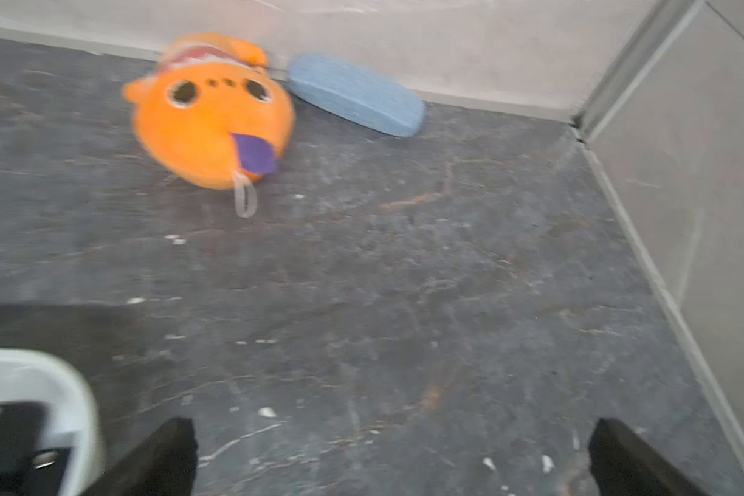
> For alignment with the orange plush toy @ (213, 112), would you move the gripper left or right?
left
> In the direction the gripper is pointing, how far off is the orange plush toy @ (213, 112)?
23.0 centimetres
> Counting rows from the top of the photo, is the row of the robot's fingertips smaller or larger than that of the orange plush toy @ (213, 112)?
larger
